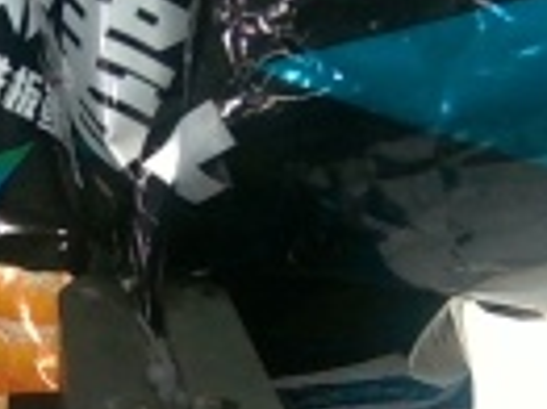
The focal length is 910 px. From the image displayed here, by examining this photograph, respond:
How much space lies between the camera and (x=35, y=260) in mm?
113

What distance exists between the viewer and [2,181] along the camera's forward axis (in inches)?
4.53

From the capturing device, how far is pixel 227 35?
0.089 meters

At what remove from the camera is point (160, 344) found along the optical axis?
9.2cm

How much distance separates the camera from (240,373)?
8.5 cm

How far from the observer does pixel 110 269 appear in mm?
110

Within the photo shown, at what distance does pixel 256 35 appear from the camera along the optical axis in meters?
0.089
